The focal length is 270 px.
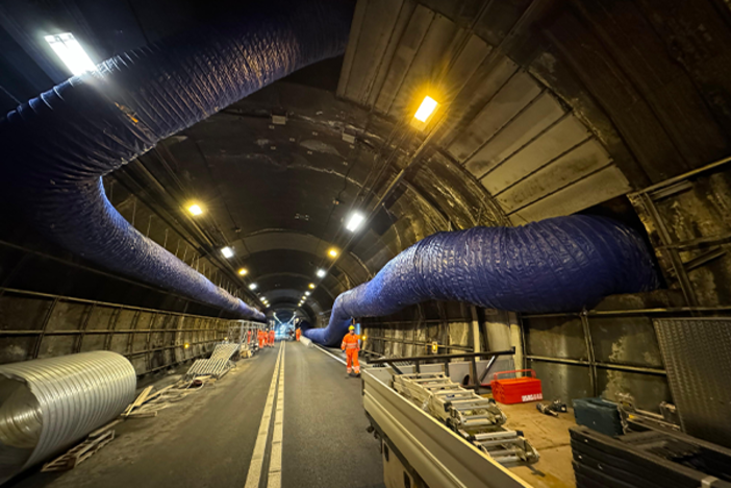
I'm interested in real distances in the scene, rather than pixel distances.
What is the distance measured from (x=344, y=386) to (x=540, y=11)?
877 cm

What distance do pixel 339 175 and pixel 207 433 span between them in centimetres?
611

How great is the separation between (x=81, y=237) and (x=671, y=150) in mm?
7370

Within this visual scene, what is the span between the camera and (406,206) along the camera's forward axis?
7.07 m

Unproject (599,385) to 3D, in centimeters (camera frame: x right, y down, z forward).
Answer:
(353, 213, 403)

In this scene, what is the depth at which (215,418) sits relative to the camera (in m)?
5.40

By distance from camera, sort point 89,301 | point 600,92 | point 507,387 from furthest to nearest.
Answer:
point 89,301 → point 507,387 → point 600,92

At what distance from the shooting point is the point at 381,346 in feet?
43.6

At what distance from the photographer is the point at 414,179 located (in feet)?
20.0

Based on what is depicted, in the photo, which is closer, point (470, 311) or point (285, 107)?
point (285, 107)

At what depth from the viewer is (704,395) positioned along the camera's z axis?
1.80 metres

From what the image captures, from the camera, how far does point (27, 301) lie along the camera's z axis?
16.9 feet

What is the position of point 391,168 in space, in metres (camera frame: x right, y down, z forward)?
(0.57, -1.70, 6.00)

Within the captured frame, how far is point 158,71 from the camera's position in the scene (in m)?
2.50

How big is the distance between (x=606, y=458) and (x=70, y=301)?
369 inches

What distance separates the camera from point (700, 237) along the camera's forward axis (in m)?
2.95

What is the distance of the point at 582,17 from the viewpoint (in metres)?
2.68

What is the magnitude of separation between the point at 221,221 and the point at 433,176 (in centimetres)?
735

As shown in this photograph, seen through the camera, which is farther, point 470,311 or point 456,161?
point 470,311

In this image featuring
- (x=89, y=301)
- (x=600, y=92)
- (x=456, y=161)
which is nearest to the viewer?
(x=600, y=92)

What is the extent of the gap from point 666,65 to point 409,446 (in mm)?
4271

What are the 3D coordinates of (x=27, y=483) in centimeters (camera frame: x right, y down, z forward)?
(-419, 296, 331)

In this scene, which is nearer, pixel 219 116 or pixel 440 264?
pixel 440 264
